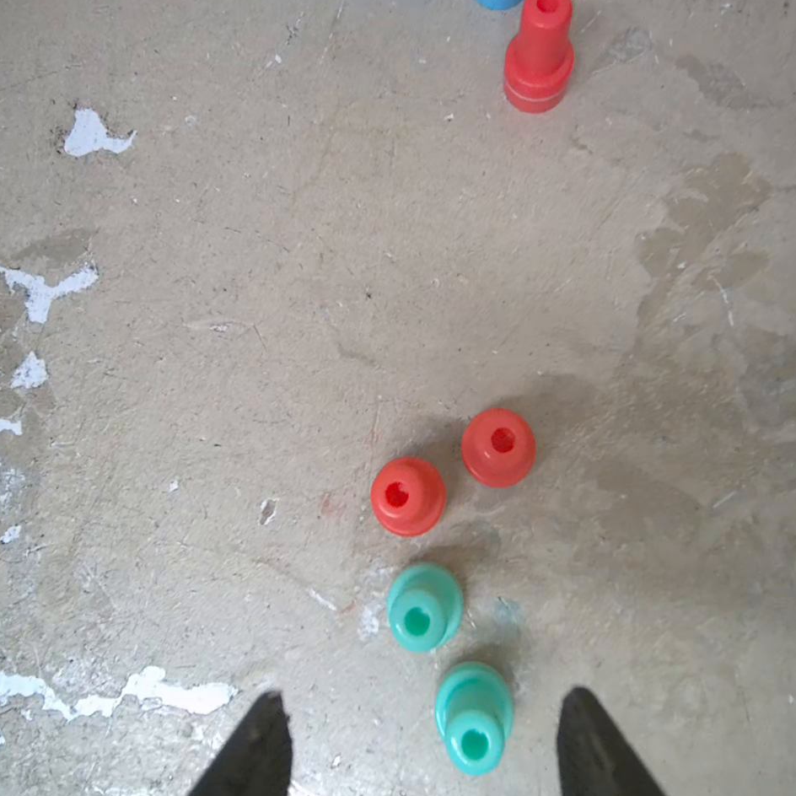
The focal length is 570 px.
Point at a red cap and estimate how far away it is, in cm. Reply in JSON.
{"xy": [499, 441], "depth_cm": 18.2}
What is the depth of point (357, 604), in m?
0.206
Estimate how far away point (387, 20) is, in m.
0.243
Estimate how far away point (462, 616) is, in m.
0.202
